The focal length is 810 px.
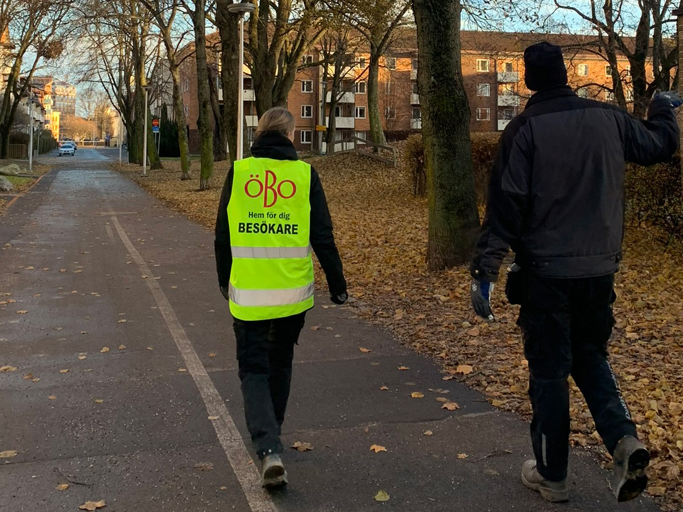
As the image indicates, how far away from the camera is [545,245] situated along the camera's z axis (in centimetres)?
374

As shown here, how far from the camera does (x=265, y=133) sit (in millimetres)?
4363

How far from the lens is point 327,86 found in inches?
2885

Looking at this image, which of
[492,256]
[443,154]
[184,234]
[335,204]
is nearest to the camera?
[492,256]

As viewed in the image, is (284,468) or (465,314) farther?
(465,314)

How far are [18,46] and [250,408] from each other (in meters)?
48.2

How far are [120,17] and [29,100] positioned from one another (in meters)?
26.2

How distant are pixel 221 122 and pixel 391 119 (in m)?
29.5

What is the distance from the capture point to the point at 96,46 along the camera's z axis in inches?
1406

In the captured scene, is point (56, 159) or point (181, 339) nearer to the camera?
point (181, 339)

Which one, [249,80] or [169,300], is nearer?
[169,300]

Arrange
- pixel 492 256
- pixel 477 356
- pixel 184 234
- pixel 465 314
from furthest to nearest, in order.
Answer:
pixel 184 234 → pixel 465 314 → pixel 477 356 → pixel 492 256

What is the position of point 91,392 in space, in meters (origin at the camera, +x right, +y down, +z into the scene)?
(-1.84, 1.00, 5.96)

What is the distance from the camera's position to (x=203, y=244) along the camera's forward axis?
14.9 meters

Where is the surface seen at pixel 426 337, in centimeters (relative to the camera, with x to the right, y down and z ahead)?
(81, 77, 767)

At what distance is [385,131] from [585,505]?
5916cm

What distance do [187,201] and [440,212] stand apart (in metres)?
15.3

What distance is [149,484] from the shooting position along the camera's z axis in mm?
4271

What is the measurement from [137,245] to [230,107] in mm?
12304

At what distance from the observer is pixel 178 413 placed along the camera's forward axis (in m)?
5.42

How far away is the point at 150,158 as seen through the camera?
47562mm

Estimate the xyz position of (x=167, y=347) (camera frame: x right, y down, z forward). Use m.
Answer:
(-1.56, 0.83, 7.29)

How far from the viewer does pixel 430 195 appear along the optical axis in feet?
34.4
